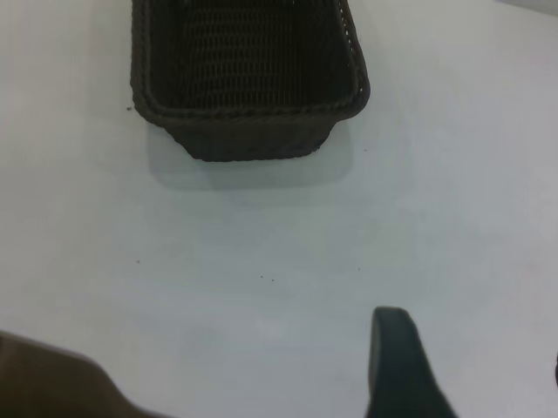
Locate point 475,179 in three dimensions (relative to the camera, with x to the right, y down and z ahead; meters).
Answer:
(0.204, -0.034, 0.541)

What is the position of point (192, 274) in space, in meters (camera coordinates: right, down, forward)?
(-0.072, 0.054, 0.464)

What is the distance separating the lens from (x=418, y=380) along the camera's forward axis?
0.09 meters

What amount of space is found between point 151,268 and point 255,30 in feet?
1.03

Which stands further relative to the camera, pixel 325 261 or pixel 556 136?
pixel 556 136

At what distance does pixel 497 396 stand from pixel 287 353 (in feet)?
0.56

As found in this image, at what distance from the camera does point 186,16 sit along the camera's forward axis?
2.025 feet

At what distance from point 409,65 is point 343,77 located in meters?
0.19

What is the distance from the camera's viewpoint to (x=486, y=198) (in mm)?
530

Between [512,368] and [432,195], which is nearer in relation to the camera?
[512,368]

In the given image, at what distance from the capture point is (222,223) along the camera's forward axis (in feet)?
1.62

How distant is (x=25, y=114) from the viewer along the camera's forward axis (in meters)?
0.54

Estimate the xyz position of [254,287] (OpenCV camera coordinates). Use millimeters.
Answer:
(-18, 65, 462)

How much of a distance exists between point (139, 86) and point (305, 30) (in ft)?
0.78

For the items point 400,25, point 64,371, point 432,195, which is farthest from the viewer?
point 400,25

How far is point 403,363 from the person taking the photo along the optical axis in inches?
3.87

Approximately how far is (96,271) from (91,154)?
0.413ft

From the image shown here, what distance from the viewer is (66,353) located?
0.42 m

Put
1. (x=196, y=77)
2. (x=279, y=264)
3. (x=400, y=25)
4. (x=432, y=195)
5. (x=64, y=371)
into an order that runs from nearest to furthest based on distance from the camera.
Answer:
(x=64, y=371), (x=279, y=264), (x=432, y=195), (x=196, y=77), (x=400, y=25)

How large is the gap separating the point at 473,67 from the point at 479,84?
0.085 feet

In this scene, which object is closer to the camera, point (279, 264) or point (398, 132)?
point (279, 264)

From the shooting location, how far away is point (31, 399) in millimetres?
403

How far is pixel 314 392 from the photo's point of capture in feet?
1.38
